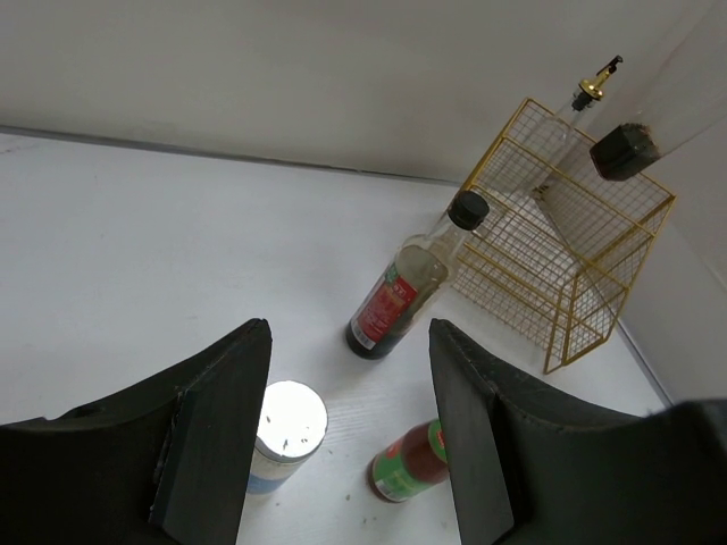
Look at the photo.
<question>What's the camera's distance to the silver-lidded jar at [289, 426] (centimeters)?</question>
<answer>30.7 centimetres</answer>
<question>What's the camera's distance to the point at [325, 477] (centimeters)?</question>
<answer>44.0 centimetres</answer>
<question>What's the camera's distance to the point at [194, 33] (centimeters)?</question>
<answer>53.3 centimetres</answer>
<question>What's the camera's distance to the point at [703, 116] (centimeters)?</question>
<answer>73.7 centimetres</answer>
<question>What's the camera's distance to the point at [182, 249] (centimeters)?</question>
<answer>53.6 centimetres</answer>
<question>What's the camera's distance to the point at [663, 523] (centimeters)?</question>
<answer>3.7 centimetres</answer>
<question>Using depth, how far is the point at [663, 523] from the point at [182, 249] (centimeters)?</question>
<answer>56.0 centimetres</answer>
